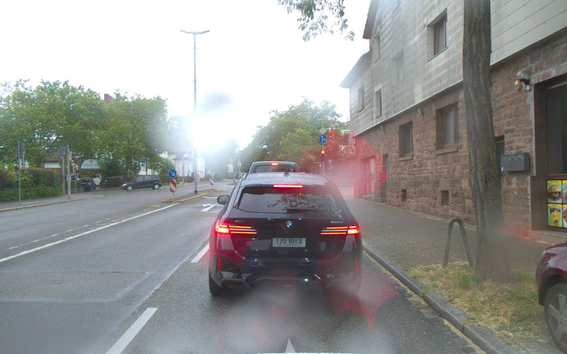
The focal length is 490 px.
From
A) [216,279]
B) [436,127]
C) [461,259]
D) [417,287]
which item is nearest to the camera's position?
[216,279]

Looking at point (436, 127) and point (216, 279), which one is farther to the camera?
point (436, 127)

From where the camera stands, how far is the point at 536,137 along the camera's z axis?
32.3ft

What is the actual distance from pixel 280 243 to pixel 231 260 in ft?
1.88

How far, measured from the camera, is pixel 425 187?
16.0 metres

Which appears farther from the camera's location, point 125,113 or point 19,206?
point 125,113

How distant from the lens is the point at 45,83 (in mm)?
56232

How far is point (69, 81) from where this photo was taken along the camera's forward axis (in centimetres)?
5617

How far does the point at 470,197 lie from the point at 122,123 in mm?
49698

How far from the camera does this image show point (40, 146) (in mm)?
51379

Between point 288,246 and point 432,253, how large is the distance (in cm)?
416

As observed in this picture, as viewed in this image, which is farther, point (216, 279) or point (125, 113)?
point (125, 113)

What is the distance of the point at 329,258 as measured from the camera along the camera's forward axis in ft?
17.5

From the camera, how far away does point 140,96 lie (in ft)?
184

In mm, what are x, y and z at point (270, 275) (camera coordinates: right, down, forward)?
(-137, 1016, 5243)

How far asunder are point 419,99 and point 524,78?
19.8 feet

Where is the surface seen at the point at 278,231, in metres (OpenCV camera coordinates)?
(-0.05, 0.56, 5.27)

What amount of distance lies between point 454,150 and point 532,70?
13.7 ft

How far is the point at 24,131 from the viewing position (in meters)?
49.0

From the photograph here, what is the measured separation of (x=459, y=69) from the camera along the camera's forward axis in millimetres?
12787

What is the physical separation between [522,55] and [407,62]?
7.13 meters

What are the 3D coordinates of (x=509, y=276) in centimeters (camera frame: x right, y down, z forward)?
(259, 109, 555)

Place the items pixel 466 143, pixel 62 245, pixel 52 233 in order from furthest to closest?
pixel 466 143
pixel 52 233
pixel 62 245
